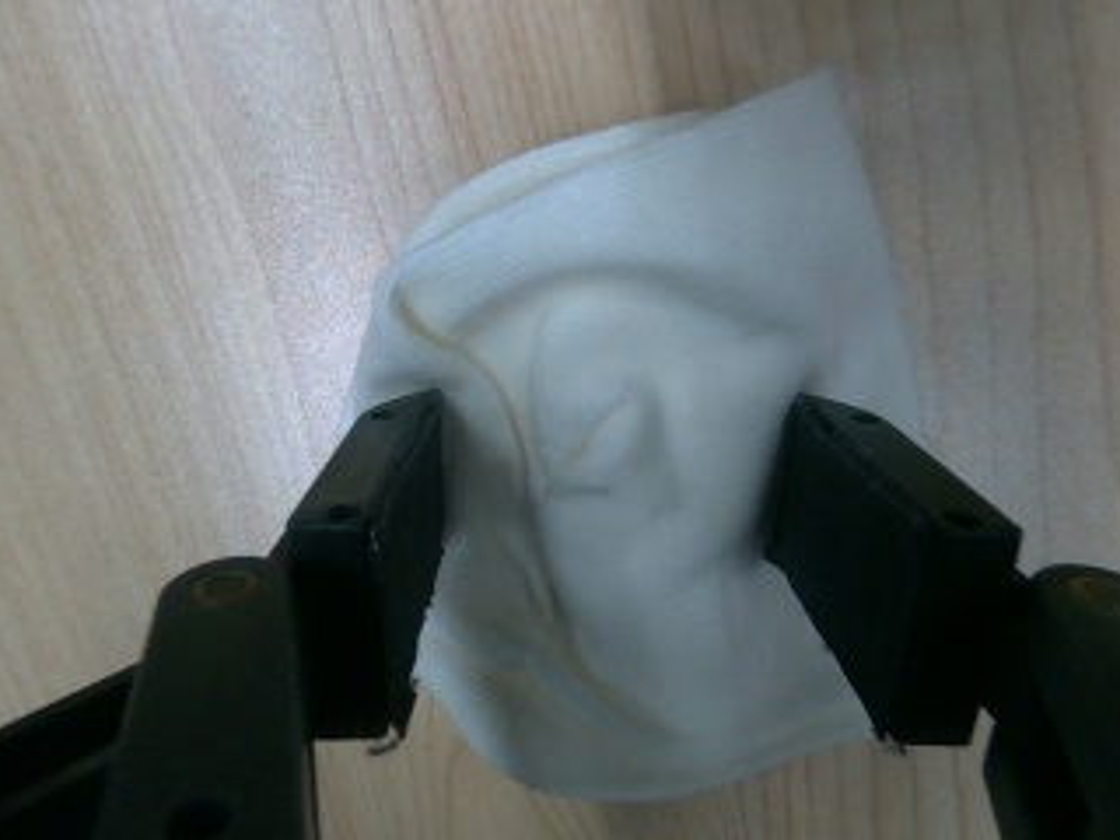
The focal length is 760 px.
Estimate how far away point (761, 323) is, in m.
0.093
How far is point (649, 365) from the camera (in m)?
0.093
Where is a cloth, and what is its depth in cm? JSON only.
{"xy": [638, 288], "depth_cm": 9.2}
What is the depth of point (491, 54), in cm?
10.8
